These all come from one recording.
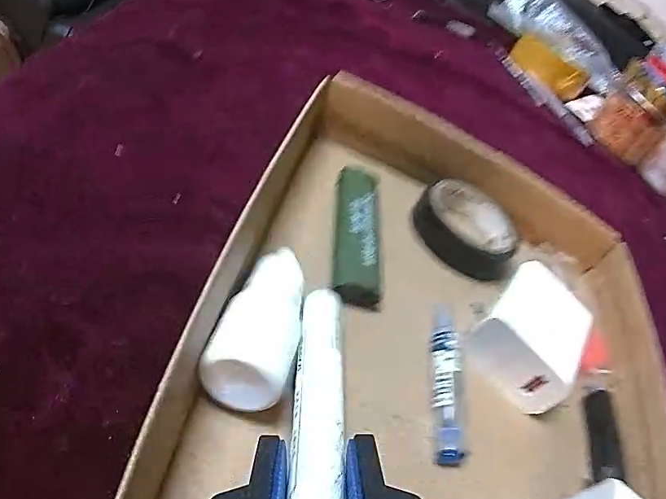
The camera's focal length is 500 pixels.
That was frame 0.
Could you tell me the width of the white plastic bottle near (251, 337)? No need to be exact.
1 in.
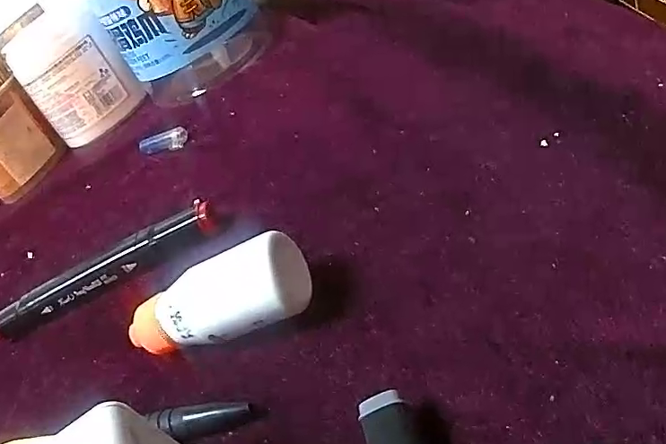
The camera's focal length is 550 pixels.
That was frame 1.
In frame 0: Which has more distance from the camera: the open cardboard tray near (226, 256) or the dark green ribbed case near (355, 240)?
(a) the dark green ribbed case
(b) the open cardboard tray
(a)
